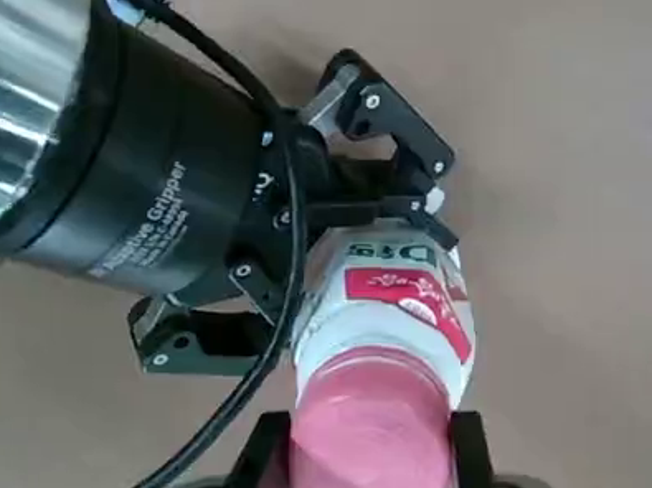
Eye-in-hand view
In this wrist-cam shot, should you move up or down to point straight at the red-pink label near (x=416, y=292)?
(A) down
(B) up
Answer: B
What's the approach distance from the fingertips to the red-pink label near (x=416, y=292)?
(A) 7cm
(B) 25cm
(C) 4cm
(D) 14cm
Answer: C
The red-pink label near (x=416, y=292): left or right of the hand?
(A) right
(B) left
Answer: A
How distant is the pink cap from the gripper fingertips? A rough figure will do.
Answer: 1cm.
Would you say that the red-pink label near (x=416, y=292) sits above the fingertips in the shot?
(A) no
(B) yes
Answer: B
